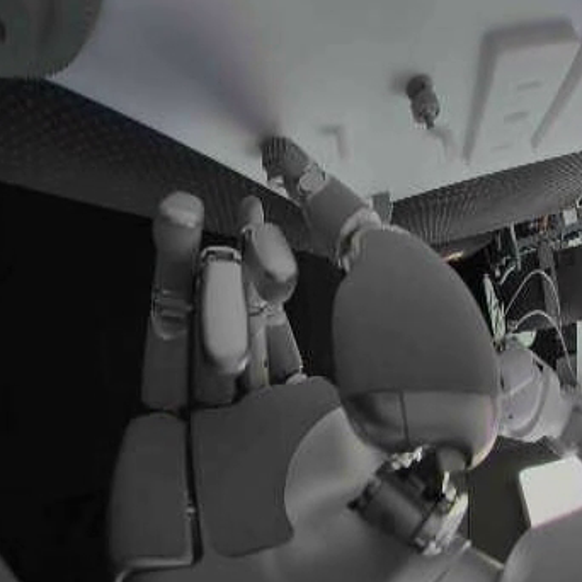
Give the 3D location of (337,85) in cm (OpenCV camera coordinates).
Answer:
(2.1, -7.5, 8.7)

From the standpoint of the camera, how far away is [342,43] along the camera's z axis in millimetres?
66

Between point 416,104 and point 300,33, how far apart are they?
59 mm

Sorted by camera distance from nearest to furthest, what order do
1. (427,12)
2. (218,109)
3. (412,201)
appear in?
(427,12) < (218,109) < (412,201)

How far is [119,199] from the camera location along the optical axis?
0.173m

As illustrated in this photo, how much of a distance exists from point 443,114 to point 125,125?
184 millimetres

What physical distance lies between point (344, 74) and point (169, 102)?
8.3 centimetres

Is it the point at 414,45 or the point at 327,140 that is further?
the point at 327,140

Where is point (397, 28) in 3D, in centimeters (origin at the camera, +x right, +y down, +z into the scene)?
(4.0, -7.8, 5.6)

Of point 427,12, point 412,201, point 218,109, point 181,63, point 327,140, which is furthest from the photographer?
point 412,201

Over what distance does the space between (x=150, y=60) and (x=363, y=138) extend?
123 millimetres

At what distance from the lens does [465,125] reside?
0.346 ft

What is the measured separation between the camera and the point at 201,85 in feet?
0.263

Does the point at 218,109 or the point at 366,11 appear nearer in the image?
the point at 366,11

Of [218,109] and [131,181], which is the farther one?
[131,181]

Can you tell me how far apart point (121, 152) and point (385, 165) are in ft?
0.633

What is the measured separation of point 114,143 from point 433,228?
50.2 centimetres

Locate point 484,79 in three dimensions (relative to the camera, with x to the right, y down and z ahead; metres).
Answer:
(0.095, -0.080, 0.067)

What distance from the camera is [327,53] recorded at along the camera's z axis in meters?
0.071

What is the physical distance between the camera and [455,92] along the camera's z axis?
82 millimetres

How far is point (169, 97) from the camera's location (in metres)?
0.082

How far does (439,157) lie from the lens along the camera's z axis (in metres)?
0.147

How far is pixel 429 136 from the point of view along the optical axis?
12.2 cm
